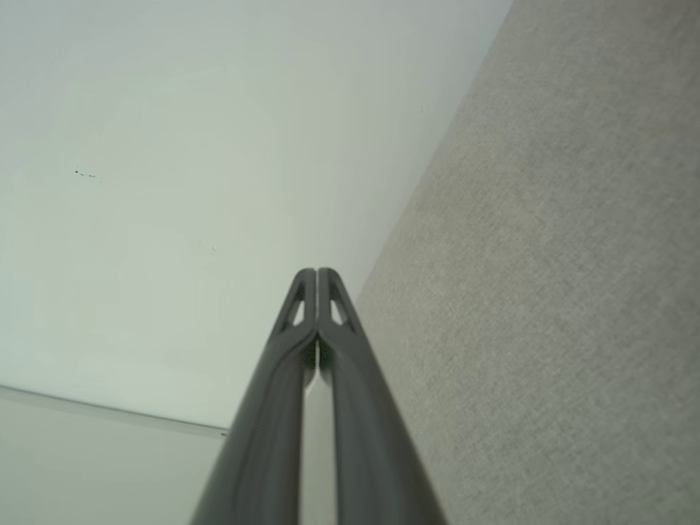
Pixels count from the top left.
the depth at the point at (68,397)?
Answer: Estimated at 93.7 centimetres.
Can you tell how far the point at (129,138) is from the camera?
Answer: I'd estimate 57.2 centimetres.
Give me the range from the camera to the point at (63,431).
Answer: Maybe 84.2 centimetres.
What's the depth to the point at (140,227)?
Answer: Estimated at 66.7 centimetres.
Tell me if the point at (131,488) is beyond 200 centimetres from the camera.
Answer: No
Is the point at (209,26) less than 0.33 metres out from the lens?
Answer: No
